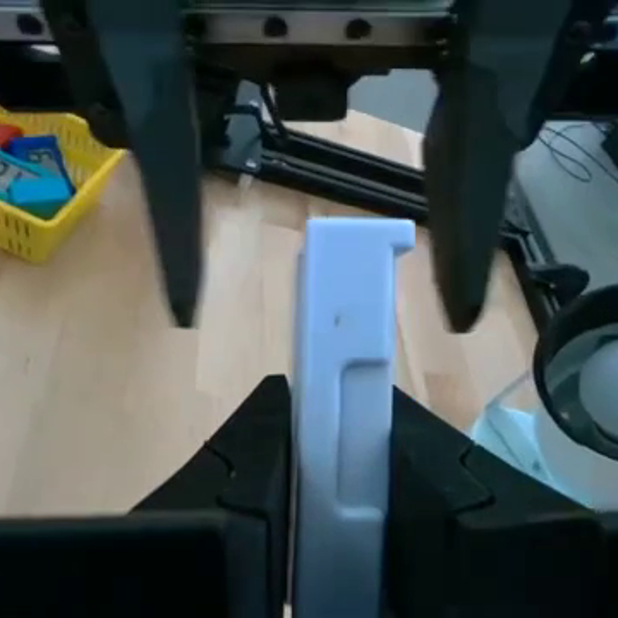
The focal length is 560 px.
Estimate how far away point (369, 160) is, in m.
0.599
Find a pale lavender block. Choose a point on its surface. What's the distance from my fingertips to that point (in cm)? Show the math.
Where the fingertips would meet: at (330, 401), depth ≈ 10.9 cm
Pale lavender block: at (342, 378), depth ≈ 8.2 cm
Forward = object depth - fingertip depth = 8.2 - 10.9 = -2.7 cm
Right of the fingertips ≈ -0.1 cm
Down from the fingertips ≈ -0.8 cm
Total distance = sqrt(forward^2 + right^2 + down^2) = sqrt((-2.7)^2 + (-0.1)^2 + (-0.8)^2) = 2.8 cm
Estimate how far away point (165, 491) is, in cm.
6.4
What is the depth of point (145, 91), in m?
0.114
